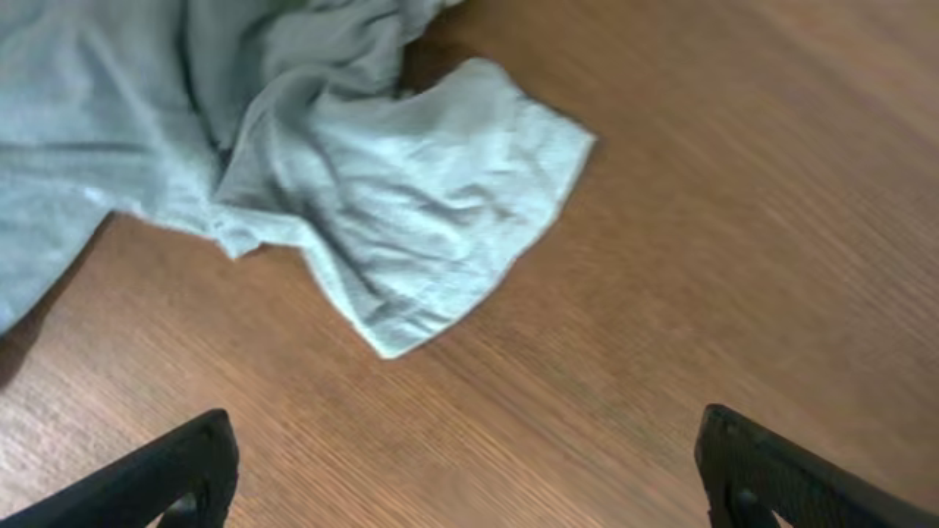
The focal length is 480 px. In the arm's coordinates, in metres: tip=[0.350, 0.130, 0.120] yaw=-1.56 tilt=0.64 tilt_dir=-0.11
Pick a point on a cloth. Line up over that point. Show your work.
Cloth: pixel (203, 116)
Where the gripper would land: (443, 386)
Gap right in the picture: about -0.113 m
Gap up in the picture: about 0.121 m
Picture right, in the arm's axes = (cos(yaw), sin(yaw)) = (cos(-1.56), sin(-1.56)) = (0.011, -1.000)
Picture up, in the arm's axes = (-sin(yaw), cos(yaw)) = (1.000, 0.011)
Move = gap right * picture right + gap up * picture up = -0.113 * (0.011, -1.000) + 0.121 * (1.000, 0.011) = (0.120, 0.114) m
Goal = tip + move = (0.350, 0.130) + (0.120, 0.114) = (0.470, 0.244) m
Length of the move = sqrt(0.120^2 + 0.114^2) = 0.166 m
Lined up already (within 0.02 m)? 0.166 >= 0.02, so no
